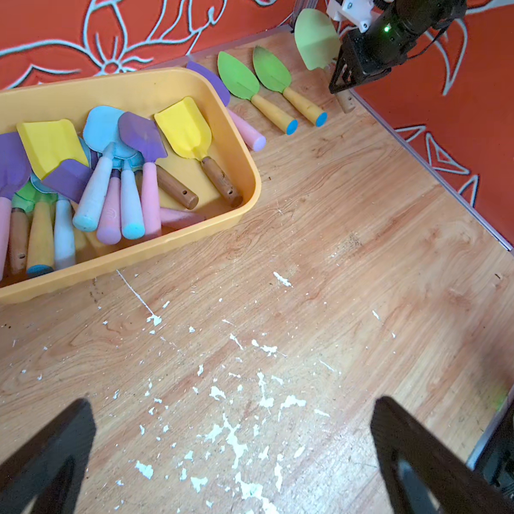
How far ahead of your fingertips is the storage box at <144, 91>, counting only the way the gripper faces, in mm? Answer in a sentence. In the pointing direction, the distance still to close between the jaws and the storage box at <144, 91> is 406 mm.
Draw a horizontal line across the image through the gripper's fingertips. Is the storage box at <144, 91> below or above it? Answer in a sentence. The storage box at <144, 91> appears above the gripper's fingertips in the image.
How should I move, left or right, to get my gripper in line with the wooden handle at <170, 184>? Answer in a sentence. In the photo, the wooden handle at <170, 184> is found to the left of the gripper.
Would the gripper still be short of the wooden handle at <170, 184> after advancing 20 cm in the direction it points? yes
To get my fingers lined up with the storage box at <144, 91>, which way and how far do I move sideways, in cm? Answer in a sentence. The TCP must translate sideways to align with the storage box at <144, 91>, by 12.4 cm to the left.
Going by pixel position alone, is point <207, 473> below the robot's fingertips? Yes.
